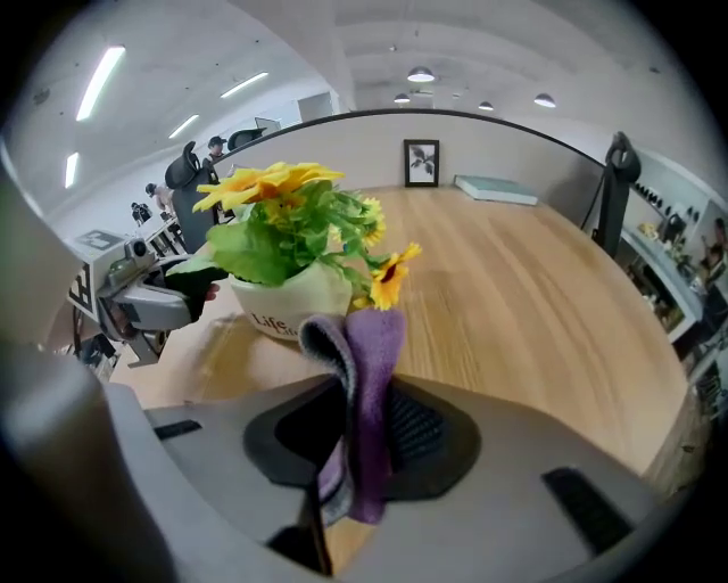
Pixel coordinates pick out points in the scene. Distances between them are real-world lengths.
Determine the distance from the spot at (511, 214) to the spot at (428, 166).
~0.290 metres

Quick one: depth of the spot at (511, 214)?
~0.343 metres

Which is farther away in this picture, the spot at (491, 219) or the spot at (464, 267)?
The spot at (491, 219)

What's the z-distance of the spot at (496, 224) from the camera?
~0.306 metres

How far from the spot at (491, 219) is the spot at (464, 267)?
~0.219 metres

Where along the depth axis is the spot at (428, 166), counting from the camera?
~0.463 metres

